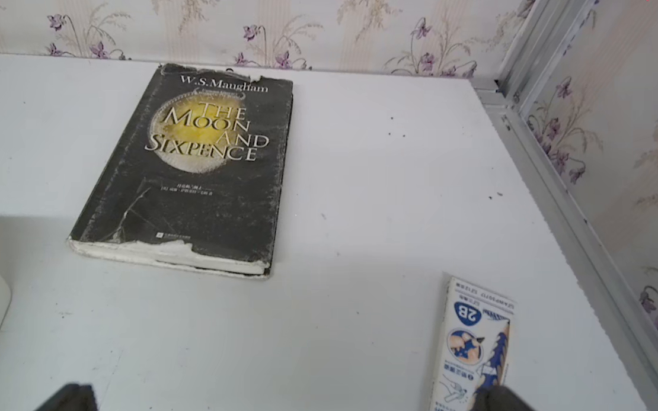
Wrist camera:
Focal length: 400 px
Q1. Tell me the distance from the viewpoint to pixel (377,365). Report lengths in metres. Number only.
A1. 0.284

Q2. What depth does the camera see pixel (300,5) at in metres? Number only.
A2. 0.461

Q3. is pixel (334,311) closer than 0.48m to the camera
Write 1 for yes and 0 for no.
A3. 1

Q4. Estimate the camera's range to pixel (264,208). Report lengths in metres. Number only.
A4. 0.315

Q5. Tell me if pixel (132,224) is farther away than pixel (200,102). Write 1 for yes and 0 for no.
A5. 0

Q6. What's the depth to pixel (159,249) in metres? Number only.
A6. 0.279

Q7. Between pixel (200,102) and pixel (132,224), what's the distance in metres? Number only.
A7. 0.148

